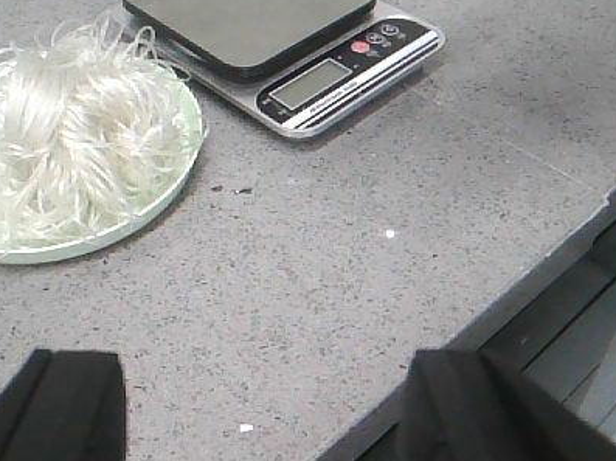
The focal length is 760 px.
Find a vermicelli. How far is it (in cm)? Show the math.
Position in the image: (72, 131)
Opposite edges: (41, 49), (100, 232)
Apparent size = √((100 - 41)² + (232 - 49)²) = 192 px
Real size ≈ 10.1 cm
Distance = focal length × real size / apparent size = 760 × 10.1 / 192 = 40.0 cm
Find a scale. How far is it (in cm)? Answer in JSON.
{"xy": [273, 30], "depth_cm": 49.4}
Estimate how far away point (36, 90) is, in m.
0.39
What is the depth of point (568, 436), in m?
0.09
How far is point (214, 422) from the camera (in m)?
0.34
